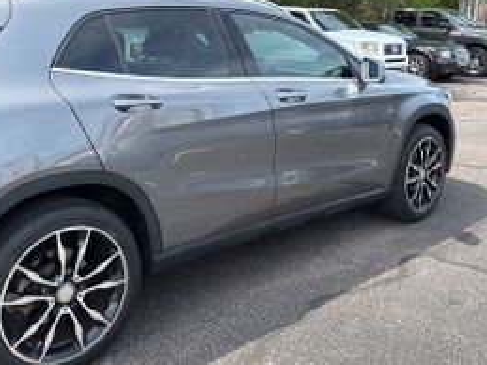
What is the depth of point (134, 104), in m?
2.221
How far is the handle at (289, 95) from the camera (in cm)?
289.2
